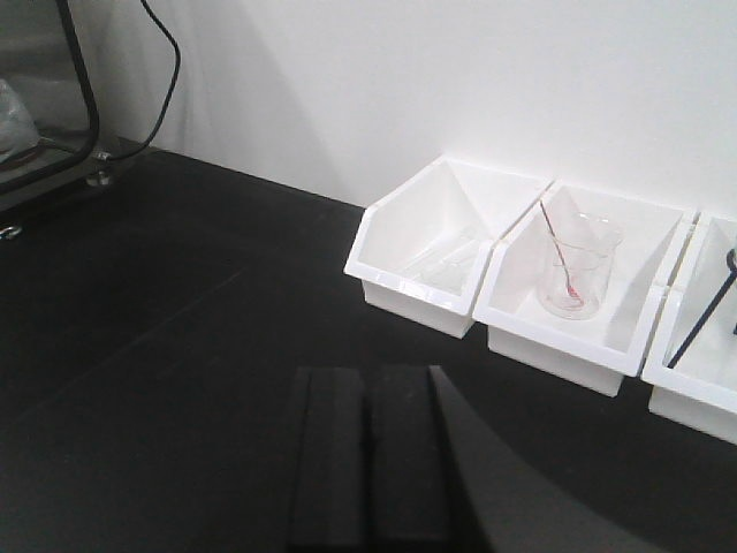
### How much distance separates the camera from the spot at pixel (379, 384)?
10.4 cm.

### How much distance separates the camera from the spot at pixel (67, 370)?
60.6 cm.

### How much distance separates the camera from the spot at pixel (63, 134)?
92.0 cm.

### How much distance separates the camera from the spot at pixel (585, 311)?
65.3 cm.

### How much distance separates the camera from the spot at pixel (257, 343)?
63.3 cm.

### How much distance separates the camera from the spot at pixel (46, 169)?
89.7 cm.

